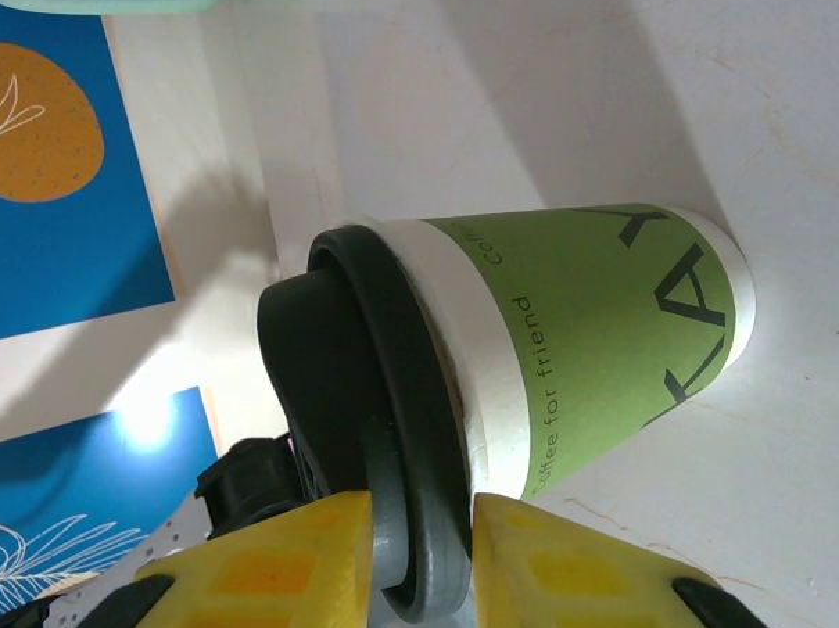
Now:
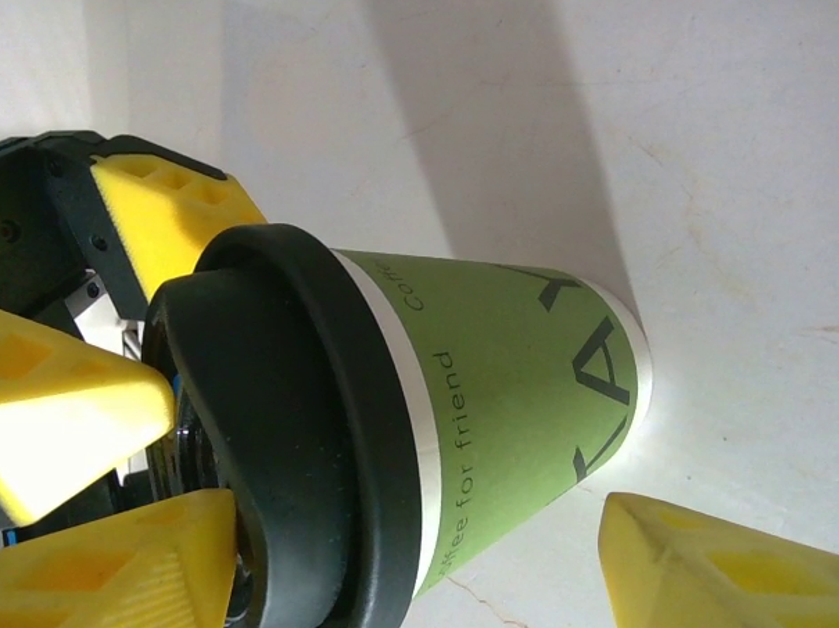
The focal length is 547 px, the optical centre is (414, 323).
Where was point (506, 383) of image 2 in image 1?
[583, 315]
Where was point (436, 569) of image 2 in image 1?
[535, 477]
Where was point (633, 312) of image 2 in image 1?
[723, 228]
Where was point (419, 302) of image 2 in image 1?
[493, 260]
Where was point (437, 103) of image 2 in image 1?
[507, 61]
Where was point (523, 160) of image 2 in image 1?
[596, 98]
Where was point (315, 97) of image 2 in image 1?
[400, 81]
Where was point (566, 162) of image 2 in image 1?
[637, 91]
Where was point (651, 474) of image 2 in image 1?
[770, 382]
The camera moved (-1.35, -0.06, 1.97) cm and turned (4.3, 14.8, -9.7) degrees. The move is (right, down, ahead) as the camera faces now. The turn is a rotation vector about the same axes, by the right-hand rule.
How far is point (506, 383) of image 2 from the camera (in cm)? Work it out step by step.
Match in image 1: (583, 315)
Lens distortion: small
Without the rotation = (583, 315) rotated by (-4.3, -14.8, 9.7) degrees = (433, 371)
Shift in x = 433 - 506 = -73 px
Pixels from centre = 433 - 414 = 19 px
Depth = (focal length · move right - pixels from centre · move ahead) / shift = (547 · (-1.35) - 19 · 1.97) / (-73) = (-738.45 - 37.43) / (-73) = -775.88 / (-73) = 10.6 cm
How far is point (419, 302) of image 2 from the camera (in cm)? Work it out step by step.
Match in image 1: (493, 260)
Lens distortion: small
Without the rotation = (493, 260) rotated by (-4.3, -14.8, 9.7) degrees = (357, 304)
Shift in x = 357 - 419 = -62 px
Pixels from centre = 357 - 414 = -57 px
Depth = (focal length · move right - pixels from centre · move ahead) / shift = (547 · (-1.35) - (-57) · 1.97) / (-62) = (-738.45 - (-112.29)) / (-62) = -626.16 / (-62) = 10.1 cm
